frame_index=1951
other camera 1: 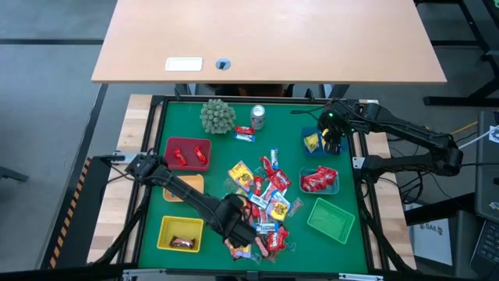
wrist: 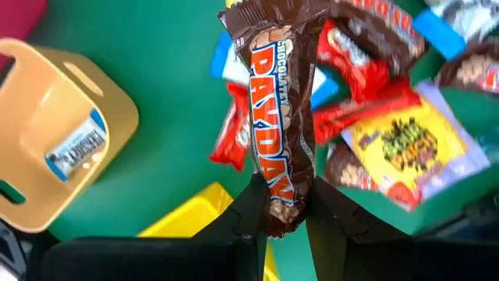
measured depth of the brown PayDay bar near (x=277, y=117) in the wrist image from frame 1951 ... 8 centimetres.
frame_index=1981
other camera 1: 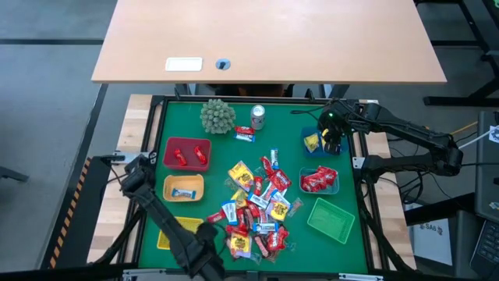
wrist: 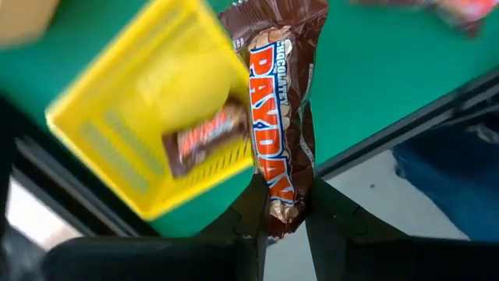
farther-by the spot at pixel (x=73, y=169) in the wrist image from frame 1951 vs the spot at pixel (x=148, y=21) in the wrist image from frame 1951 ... 5 centimetres.
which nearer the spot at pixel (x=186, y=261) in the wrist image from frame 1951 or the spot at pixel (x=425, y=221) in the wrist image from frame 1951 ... The spot at pixel (x=186, y=261) in the wrist image from frame 1951.
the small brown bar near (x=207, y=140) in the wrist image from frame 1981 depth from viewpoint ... 20 centimetres.
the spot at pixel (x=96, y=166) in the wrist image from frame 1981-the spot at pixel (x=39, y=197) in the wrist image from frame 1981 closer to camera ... The spot at pixel (x=96, y=166) in the wrist image from frame 1981.
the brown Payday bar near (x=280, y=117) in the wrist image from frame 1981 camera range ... 9 centimetres.
